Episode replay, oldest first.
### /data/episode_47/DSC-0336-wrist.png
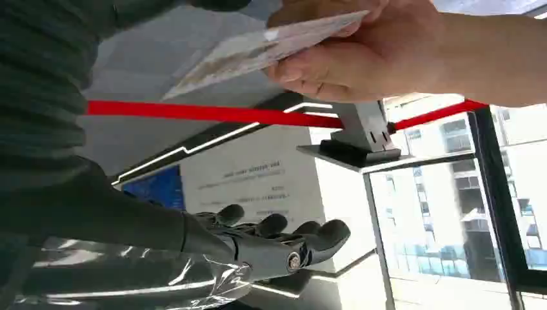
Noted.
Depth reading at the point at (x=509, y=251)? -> 253 centimeters.
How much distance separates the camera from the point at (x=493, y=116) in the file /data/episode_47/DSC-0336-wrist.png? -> 257 centimeters.
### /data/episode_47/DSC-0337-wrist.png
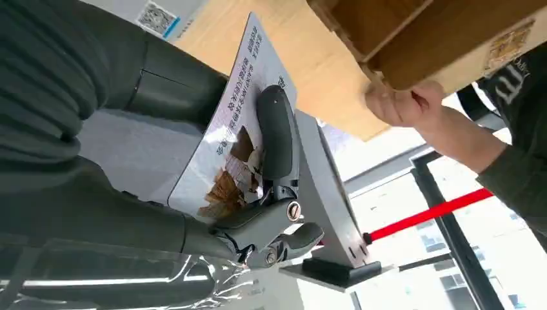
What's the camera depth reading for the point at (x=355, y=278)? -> 101 centimeters.
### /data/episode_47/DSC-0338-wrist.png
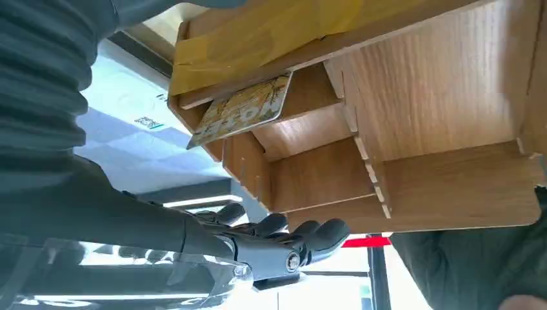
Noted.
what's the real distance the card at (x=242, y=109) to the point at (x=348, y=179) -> 12 centimeters.
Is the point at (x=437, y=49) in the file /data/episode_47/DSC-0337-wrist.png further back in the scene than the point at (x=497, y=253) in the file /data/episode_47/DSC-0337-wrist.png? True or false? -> False.
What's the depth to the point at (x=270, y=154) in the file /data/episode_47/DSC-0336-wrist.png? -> 278 centimeters.
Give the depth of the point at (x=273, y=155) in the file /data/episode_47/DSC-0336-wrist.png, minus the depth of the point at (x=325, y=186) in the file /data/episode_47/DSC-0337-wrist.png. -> 150 centimeters.
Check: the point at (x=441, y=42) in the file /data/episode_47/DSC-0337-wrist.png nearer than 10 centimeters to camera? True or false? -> False.
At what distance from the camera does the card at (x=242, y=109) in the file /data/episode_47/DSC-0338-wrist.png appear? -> 13 centimeters.
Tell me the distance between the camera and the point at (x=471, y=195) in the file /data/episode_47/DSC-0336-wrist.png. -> 283 centimeters.
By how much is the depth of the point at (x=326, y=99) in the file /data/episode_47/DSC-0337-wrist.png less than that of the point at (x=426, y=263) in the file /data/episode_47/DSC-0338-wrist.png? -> 35 centimeters.
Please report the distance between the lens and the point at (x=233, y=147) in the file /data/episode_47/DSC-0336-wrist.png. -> 311 centimeters.
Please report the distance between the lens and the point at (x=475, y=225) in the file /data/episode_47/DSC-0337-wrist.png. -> 273 centimeters.
